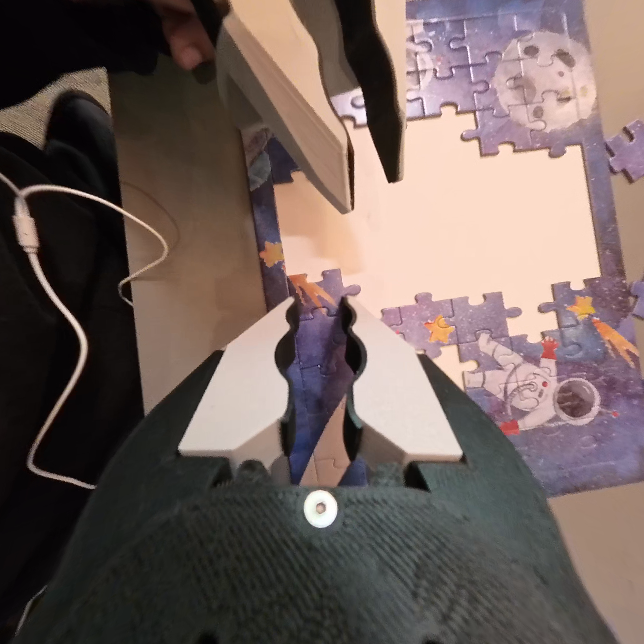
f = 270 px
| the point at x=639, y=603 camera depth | 6in |
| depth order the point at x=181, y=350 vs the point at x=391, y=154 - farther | the point at x=181, y=350 |
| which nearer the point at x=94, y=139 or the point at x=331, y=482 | the point at x=331, y=482 |
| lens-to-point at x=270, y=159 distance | 6in |
